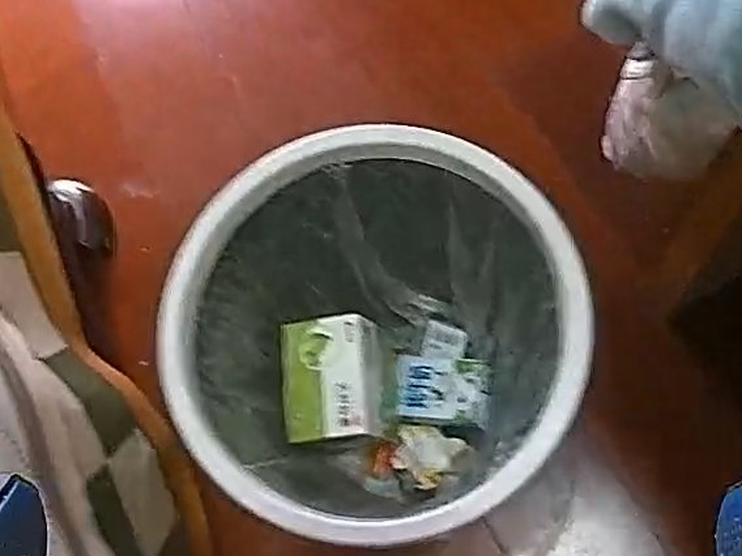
Q: Claim one: the green carton at [332, 379] is bigger than the white bin at [375, 526]. Claim two: the white bin at [375, 526] is bigger than the green carton at [332, 379]. Which claim is true, claim two or claim one?
A: claim two
Q: If a claw at its widest opening fit the green carton at [332, 379] with no room to spare, could it pick up the white bin at [375, 526]?
A: no
